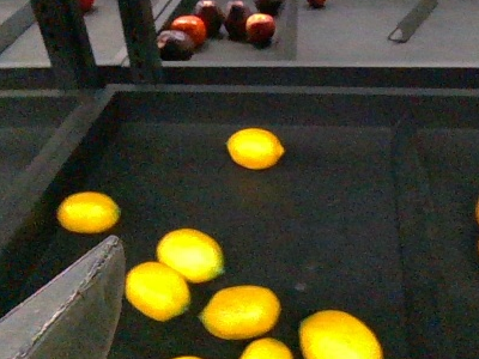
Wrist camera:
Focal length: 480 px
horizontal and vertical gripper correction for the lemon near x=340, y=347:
50 mm to the right, 328 mm down.
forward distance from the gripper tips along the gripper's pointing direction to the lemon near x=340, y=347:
228 mm.
